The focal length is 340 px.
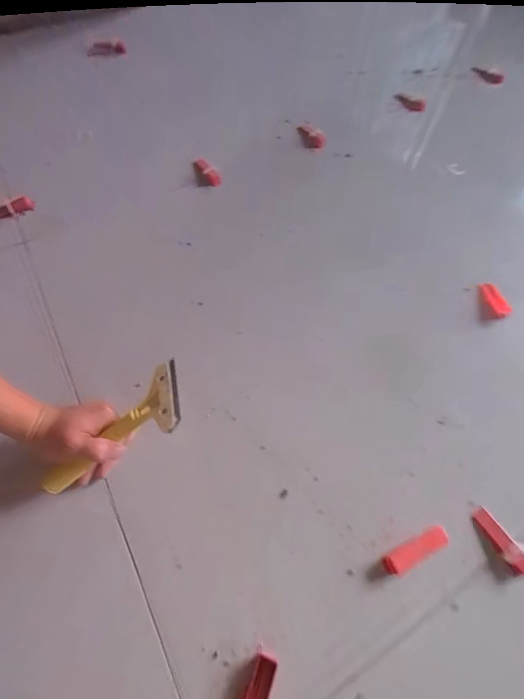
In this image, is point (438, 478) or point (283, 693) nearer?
point (283, 693)

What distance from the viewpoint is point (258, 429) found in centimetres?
46.0

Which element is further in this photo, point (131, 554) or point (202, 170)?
point (202, 170)

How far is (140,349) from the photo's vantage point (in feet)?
2.250

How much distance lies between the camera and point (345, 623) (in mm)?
377

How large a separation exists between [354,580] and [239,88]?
3.049ft

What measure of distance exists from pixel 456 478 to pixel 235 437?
290 mm

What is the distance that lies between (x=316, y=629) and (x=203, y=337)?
469 millimetres

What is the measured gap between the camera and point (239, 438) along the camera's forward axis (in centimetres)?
45.6

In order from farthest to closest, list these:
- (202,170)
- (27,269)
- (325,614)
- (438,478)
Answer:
(202,170) > (27,269) > (438,478) > (325,614)

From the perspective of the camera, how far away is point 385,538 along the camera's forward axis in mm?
408

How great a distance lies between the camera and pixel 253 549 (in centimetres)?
41.8

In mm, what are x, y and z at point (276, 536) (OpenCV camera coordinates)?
(17, 227, 418)

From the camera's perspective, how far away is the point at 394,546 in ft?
1.323

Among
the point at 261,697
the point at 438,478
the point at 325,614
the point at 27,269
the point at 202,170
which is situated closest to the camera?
the point at 261,697

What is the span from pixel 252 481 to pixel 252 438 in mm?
53

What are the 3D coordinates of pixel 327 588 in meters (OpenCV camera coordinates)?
(0.074, 0.272, 0.392)

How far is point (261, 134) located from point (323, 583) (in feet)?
3.180

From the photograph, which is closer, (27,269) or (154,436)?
(154,436)

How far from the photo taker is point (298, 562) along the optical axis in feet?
1.334

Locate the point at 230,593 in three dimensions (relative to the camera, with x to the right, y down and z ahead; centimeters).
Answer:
(-3.7, 28.5, 40.3)

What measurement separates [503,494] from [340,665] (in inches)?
10.85

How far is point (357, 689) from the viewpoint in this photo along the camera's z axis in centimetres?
35.3
